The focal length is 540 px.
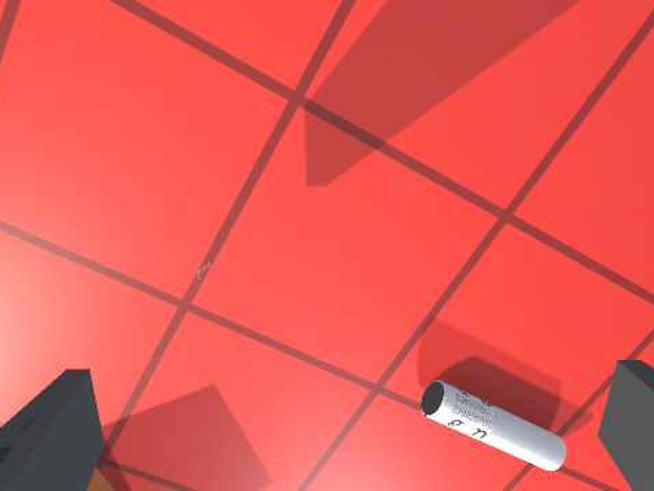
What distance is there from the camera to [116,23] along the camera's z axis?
0.108m

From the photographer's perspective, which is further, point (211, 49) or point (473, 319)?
point (473, 319)

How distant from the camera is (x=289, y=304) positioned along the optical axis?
0.457 feet

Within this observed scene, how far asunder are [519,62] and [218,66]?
0.214 ft

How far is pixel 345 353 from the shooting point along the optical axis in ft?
0.483

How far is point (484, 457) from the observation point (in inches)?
6.62

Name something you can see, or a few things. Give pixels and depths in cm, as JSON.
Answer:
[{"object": "battery", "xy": [492, 426], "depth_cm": 15.0}]

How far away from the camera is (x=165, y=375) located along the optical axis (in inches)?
5.68

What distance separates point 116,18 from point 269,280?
0.068m

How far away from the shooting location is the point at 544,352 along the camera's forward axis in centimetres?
15.4

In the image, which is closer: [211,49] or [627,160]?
[211,49]

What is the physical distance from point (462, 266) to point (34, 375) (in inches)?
4.59

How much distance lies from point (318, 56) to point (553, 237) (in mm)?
74

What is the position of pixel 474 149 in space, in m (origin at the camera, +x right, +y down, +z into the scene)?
(0.034, -0.022, 0.127)

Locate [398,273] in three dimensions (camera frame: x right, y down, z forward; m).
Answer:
(0.018, 0.007, 0.139)

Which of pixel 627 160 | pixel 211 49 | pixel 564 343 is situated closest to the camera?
pixel 211 49

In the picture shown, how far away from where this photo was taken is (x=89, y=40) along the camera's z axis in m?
0.109

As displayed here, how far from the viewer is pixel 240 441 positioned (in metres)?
0.156
